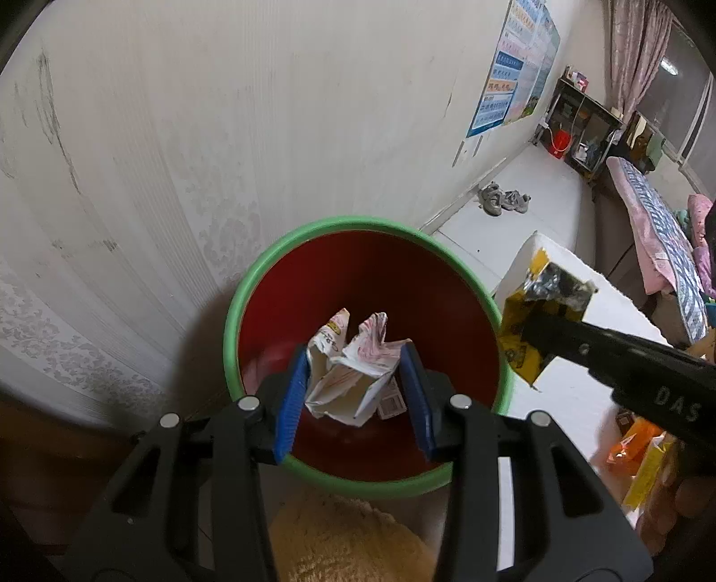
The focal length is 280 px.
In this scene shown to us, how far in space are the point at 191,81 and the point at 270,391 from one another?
0.728 feet

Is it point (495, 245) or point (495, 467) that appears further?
point (495, 245)

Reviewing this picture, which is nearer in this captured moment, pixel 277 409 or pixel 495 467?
pixel 495 467

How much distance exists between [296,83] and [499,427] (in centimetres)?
30.1

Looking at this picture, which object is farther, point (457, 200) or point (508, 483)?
point (457, 200)

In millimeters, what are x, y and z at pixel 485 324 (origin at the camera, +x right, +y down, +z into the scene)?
(123, 40, 241)

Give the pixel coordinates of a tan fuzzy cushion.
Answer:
(341,537)

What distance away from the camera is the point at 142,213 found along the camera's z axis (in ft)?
0.600

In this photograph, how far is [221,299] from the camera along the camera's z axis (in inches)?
13.68

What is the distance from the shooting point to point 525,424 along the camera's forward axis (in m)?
0.064

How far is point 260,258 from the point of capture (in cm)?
22.9

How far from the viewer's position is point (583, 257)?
1075mm

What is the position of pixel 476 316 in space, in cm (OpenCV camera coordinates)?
(11.8, 3.4, 25.3)

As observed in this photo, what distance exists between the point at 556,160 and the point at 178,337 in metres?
2.766

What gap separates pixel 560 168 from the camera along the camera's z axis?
170.4 cm

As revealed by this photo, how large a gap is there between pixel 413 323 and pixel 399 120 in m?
0.315

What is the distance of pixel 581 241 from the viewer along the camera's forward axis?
1151mm

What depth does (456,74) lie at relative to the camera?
0.393m
